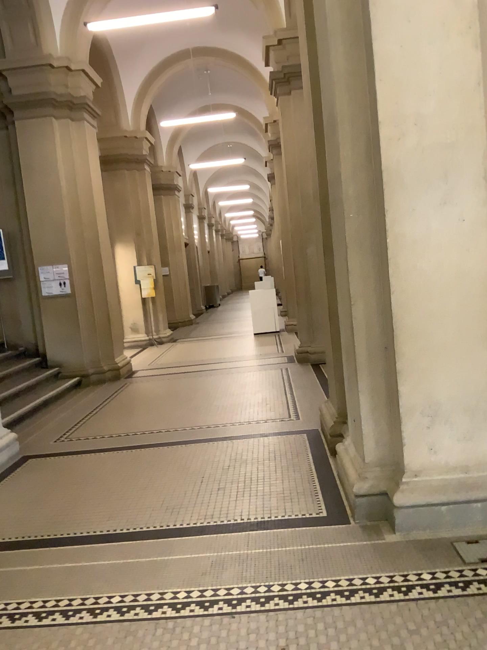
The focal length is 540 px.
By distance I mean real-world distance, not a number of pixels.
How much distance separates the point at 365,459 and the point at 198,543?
1.04 m

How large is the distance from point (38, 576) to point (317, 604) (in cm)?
145

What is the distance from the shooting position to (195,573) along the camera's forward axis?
266 cm

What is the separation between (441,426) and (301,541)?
959 mm

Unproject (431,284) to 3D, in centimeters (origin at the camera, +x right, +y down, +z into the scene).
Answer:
(97, -20, 281)

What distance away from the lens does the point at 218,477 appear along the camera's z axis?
12.8 ft

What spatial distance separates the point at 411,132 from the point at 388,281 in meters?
0.77

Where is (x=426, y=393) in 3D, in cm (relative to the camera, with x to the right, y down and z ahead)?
(96, 37, 287)

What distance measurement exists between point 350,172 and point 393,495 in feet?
5.77

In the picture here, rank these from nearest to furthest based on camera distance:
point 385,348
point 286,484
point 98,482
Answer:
1. point 385,348
2. point 286,484
3. point 98,482

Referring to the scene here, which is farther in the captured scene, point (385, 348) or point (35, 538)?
point (35, 538)

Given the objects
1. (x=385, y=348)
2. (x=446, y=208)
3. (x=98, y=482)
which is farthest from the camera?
(x=98, y=482)

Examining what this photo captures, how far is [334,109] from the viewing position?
2961 millimetres

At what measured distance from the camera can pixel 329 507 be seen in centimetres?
323

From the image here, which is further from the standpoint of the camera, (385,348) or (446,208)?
(385,348)

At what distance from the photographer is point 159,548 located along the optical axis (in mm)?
2947

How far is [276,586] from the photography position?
2.48 meters

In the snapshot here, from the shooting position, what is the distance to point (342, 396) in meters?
3.93

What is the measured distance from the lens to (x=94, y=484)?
13.2 ft

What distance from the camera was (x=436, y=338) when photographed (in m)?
2.84

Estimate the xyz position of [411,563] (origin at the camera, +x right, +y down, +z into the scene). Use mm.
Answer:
(789, 1140, 2566)

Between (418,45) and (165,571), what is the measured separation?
2.91m
